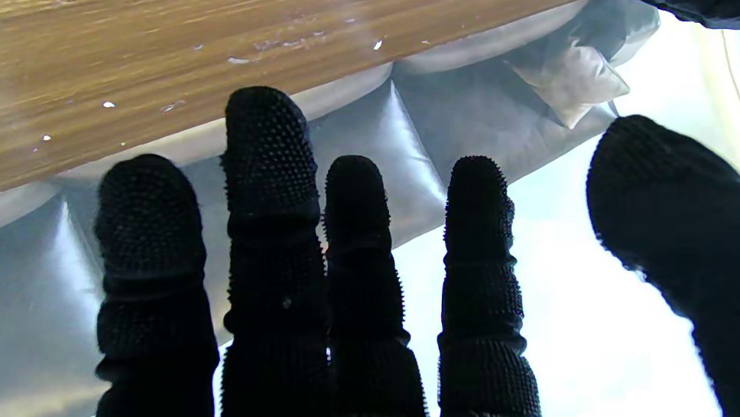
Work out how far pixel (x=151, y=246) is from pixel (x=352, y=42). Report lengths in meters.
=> 0.334 m.
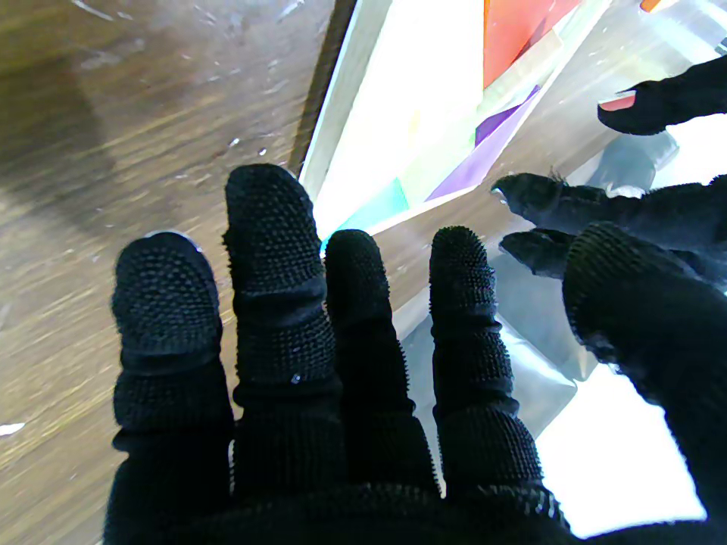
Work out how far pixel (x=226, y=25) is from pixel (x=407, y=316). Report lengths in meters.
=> 0.430 m.
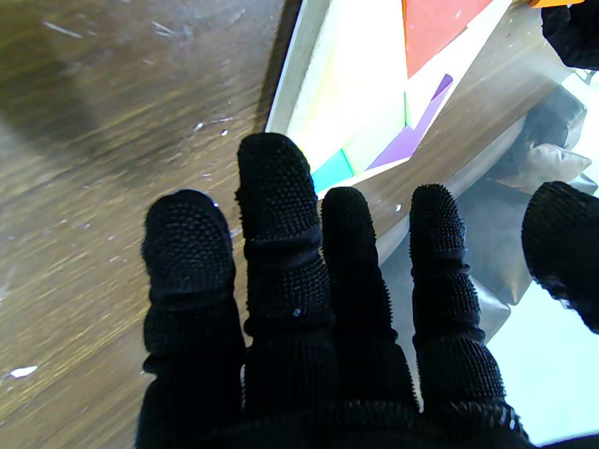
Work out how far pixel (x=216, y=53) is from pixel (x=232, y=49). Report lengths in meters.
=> 0.006 m.
